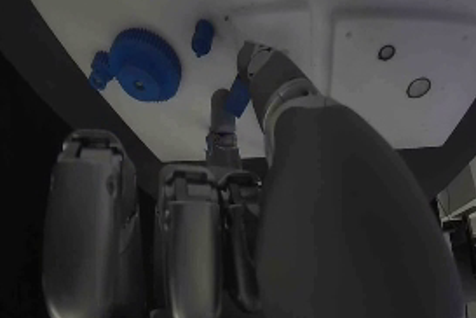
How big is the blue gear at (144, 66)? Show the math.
Real span ~ 4.8 cm
Opposite edges: (144, 28), (144, 100)
Span in pixels = 100 - 28 = 72 px
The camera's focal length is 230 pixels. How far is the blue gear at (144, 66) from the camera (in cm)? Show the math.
Depth = focal length * real span / span in pixels = 230 * 4.8 / 72 = 15.3 cm
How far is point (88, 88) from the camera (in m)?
0.199
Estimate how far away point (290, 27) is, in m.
0.146
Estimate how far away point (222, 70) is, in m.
0.185
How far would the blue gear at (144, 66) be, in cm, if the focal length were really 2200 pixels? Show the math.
Depth = focal length * real span / span in pixels = 2200 * 4.8 / 72 = 146.7 cm
